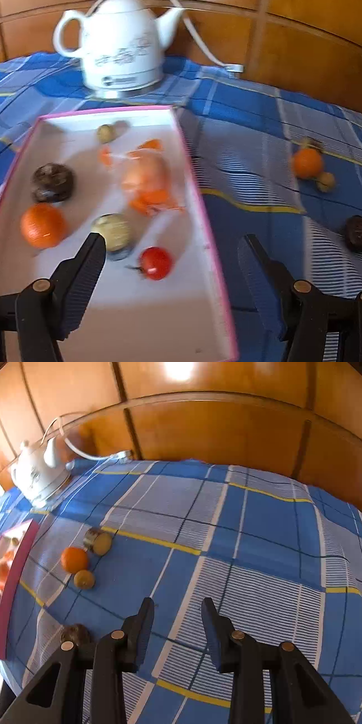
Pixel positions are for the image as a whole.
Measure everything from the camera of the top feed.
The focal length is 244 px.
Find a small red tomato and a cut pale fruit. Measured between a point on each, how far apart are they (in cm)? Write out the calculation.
Small red tomato: at (155, 263), depth ≈ 16.9 cm
Cut pale fruit: at (114, 233), depth ≈ 18.1 cm
Gap in the image plane ≈ 3.8 cm
Depth gap = 18.1 - 16.9 = 1.2 cm
Total distance = sqrt(gap in the image plane^2 + depth gap^2) = sqrt(3.8^2 + 1.2^2) = 4.0 cm
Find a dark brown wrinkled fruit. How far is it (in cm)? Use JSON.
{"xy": [53, 181], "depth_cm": 21.9}
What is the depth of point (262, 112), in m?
0.396
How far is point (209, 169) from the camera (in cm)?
27.4
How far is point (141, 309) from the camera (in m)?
0.162
